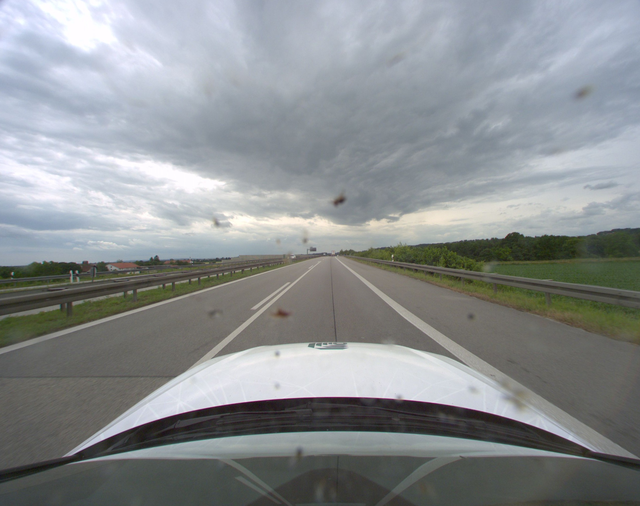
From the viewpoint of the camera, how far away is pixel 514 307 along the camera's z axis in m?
6.26

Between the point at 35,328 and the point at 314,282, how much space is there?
31.2 feet

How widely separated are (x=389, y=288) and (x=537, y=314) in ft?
16.3

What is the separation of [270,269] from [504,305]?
1949 centimetres

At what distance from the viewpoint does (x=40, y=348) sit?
400 cm

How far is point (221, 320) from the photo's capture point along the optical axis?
5.61 meters

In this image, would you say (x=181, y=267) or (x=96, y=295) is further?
(x=181, y=267)

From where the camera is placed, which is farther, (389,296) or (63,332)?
(389,296)

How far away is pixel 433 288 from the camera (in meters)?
9.76

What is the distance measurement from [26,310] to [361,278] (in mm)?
12722

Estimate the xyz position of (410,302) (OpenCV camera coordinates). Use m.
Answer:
(2.61, 1.52, 7.30)

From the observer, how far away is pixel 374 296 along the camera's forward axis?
27.6 feet

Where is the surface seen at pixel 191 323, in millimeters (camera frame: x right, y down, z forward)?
(-2981, 1585, 5392)

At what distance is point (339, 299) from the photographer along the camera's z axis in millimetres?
7844

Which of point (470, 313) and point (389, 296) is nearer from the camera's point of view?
point (470, 313)

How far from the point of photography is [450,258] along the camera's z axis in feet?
69.8

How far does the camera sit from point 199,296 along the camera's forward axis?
899cm

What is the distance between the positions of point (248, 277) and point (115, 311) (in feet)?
31.9

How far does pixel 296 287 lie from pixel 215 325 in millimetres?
5715

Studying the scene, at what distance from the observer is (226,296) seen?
873 cm

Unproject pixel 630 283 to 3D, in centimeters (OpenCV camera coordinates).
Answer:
(6853, 712, 5364)

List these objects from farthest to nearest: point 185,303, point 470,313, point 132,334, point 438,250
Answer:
point 438,250 > point 185,303 > point 470,313 > point 132,334

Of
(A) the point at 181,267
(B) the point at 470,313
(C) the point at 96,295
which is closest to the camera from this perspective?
(B) the point at 470,313
